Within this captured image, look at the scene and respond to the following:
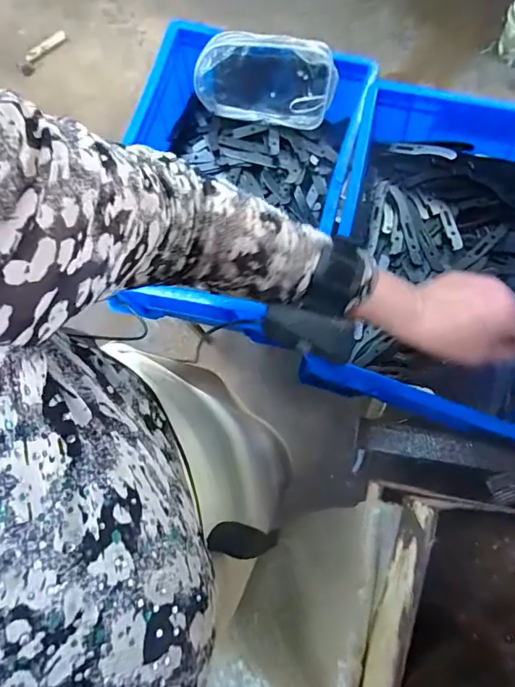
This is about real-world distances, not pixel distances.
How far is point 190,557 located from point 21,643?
0.069 m

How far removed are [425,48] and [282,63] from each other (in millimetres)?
1407

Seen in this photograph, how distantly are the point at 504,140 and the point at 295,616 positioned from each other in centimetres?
65.9

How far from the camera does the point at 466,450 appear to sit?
491 mm

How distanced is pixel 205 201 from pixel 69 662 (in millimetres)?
244

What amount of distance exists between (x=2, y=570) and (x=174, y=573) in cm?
6.8

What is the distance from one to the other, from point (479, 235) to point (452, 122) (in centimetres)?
16.3

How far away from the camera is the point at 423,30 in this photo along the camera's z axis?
160.3 centimetres

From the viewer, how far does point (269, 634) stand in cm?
49.5

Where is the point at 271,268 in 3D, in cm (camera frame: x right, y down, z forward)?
(1.1, -5.7, 31.5)

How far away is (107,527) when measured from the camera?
0.561 feet

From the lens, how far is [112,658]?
161 mm

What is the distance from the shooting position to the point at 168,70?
2.032 ft

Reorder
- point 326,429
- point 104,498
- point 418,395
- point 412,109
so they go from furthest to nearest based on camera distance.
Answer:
point 326,429
point 412,109
point 418,395
point 104,498

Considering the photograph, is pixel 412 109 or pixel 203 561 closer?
pixel 203 561

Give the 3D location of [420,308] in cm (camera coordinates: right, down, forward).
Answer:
(13.3, -3.0, 34.4)

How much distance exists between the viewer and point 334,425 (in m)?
1.196

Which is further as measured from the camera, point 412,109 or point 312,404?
point 312,404

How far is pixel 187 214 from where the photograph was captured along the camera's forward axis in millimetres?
274

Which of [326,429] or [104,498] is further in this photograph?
[326,429]

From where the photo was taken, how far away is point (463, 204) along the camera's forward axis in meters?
0.601

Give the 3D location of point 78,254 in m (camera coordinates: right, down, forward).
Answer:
(-0.074, -0.038, 0.179)

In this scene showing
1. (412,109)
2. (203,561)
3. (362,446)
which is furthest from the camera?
(412,109)
